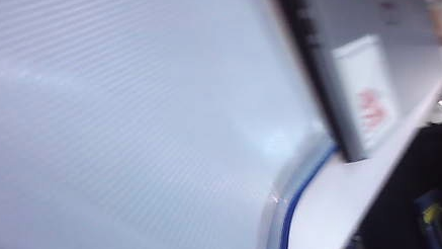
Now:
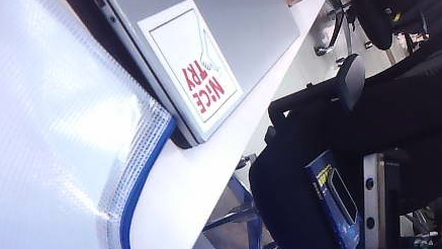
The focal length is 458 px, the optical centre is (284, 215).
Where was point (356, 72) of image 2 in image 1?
out of view
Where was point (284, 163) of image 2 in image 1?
[394, 195]
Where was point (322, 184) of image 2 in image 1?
[427, 221]
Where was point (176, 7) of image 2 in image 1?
[359, 41]
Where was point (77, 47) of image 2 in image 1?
[283, 65]
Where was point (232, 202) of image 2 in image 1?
hidden
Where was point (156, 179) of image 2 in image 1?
[322, 184]
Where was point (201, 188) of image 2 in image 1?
[352, 199]
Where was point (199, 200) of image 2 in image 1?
[350, 209]
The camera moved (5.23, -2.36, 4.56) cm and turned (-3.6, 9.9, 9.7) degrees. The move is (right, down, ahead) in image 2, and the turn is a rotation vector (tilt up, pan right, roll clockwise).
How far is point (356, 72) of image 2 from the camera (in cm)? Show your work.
In image 1: out of view, so can't triangulate
Depth by eye ≈ 102.0 cm
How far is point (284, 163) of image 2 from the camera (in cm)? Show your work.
In image 1: (394, 195)
Lens distortion: small
Without the rotation = (394, 195) rotated by (3.6, -9.9, -9.7) degrees = (306, 156)
Shift in x = 306 - 284 = 22 px
Pixels from centre = 306 - 284 = 22 px
Depth = (focal length · move right - pixels from centre · move ahead) / shift = (458 · 5.23 - 22 · 4.56) / 22 = (2395.34 - 100.32) / 22 = 2295.02 / 22 = 104.3 cm
